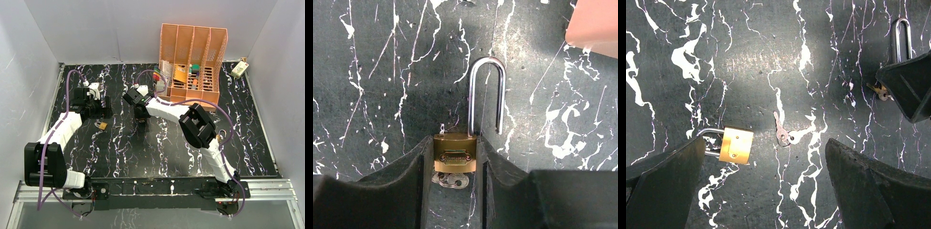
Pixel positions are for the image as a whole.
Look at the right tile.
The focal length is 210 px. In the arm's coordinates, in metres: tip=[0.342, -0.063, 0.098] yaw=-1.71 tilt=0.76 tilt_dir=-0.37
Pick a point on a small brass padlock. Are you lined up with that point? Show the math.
Small brass padlock: at (736, 145)
Going straight down, the gripper lands at: (748, 122)
Gap right in the image: about -0.014 m
Gap up in the image: about -0.022 m
Image right, in the arm's axes = (cos(yaw), sin(yaw)) = (cos(-1.71), sin(-1.71)) = (-0.139, -0.990)
Image up, in the arm's axes = (-sin(yaw), cos(yaw)) = (0.990, -0.139)
Move = gap right * image right + gap up * image up = -0.014 * (-0.139, -0.990) + (-0.022) * (0.990, -0.139) = (-0.020, 0.017) m
Goal = tip + move = (0.342, -0.063) + (-0.020, 0.017) = (0.322, -0.046) m
Length of the move = sqrt((-0.020)^2 + 0.017^2) = 0.026 m
Lined up (within 0.02 m)? 0.026 >= 0.02, so no
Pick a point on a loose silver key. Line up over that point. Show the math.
Loose silver key: at (781, 132)
Going straight down, the gripper lands at: (748, 122)
Gap right in the image: about 0.038 m
Gap up in the image: about -0.014 m
Image right, in the arm's axes = (cos(yaw), sin(yaw)) = (cos(-1.71), sin(-1.71)) = (-0.139, -0.990)
Image up, in the arm's axes = (-sin(yaw), cos(yaw)) = (0.990, -0.139)
Move = gap right * image right + gap up * image up = 0.038 * (-0.139, -0.990) + (-0.014) * (0.990, -0.139) = (-0.019, -0.036) m
Goal = tip + move = (0.342, -0.063) + (-0.019, -0.036) = (0.323, -0.099) m
Length of the move = sqrt((-0.019)^2 + (-0.036)^2) = 0.041 m
Lined up to begin with (within 0.02 m)? 0.041 >= 0.02, so no
